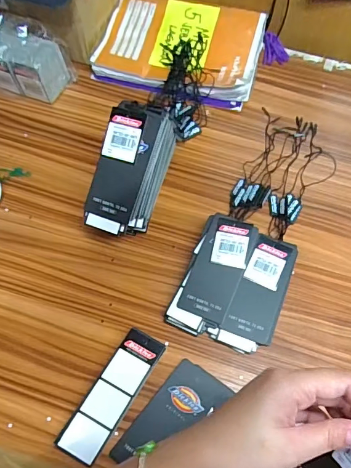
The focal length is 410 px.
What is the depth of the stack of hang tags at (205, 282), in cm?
41.8
